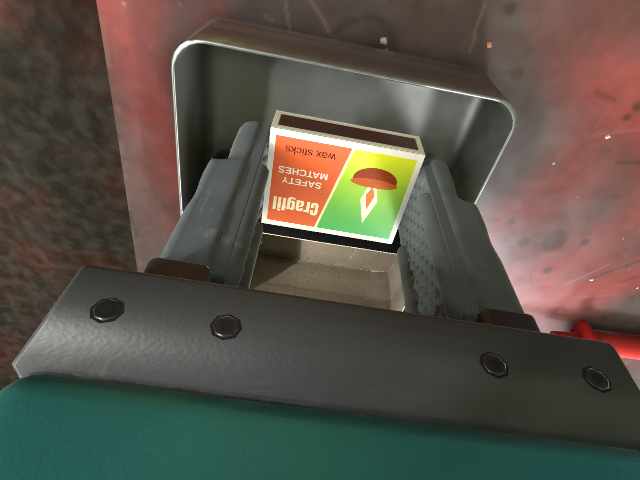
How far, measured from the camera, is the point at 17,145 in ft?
3.48

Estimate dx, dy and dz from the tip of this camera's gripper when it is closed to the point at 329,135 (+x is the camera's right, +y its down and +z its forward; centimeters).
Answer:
(-0.4, -0.8, -2.1)

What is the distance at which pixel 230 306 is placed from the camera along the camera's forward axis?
6.5cm

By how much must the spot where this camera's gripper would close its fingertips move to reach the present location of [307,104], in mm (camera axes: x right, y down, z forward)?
(-13, -38, 39)

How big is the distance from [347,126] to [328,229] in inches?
1.52

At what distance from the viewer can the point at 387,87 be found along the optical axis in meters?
0.18

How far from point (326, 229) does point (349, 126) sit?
39mm

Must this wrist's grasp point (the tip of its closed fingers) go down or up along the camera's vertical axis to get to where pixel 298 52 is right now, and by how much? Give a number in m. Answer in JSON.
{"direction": "up", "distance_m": 0.042}

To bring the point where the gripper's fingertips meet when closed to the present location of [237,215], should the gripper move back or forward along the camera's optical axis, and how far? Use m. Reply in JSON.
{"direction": "back", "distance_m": 0.052}

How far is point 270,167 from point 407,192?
0.159 feet

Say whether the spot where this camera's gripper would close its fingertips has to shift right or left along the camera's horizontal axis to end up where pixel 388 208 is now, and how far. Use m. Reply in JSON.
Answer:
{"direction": "right", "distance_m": 0.018}

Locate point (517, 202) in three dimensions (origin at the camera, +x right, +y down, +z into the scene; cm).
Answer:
(10.9, -2.1, 22.2)

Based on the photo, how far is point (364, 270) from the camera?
9.94 inches

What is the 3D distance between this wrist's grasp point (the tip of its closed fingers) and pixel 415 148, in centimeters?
3.1

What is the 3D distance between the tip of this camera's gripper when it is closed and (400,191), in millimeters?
25

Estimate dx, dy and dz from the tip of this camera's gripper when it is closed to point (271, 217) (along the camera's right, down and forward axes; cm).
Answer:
(-2.5, 1.7, 0.0)

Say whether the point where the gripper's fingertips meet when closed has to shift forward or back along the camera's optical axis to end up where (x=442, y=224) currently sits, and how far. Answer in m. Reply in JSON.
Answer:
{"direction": "back", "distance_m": 0.040}

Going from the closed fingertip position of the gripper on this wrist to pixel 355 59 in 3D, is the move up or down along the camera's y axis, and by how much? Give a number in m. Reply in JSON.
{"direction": "up", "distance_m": 0.042}

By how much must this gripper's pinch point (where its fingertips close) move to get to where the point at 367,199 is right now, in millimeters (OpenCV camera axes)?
(10, 11, -8)

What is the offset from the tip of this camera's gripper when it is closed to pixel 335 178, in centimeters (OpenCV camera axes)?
(-0.2, 0.5, -1.2)
